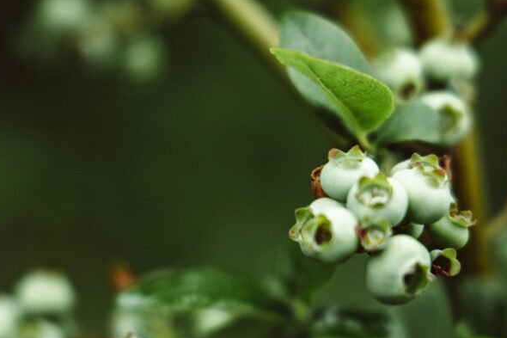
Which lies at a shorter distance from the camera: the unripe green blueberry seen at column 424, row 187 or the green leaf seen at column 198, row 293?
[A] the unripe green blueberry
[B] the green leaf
[A]
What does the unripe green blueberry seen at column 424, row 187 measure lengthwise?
1 centimeter
